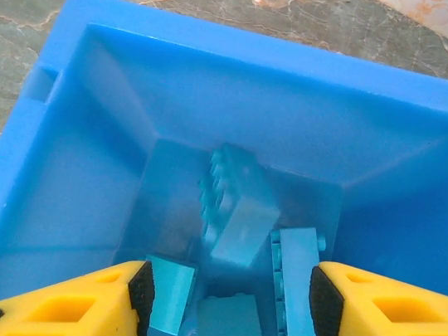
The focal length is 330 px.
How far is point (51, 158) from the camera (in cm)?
10.9
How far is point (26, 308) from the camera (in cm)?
6.3
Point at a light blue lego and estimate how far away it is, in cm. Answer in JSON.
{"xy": [172, 276], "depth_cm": 16.0}
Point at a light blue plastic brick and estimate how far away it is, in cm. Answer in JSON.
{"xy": [229, 330], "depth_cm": 15.4}
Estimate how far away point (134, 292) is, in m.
0.08
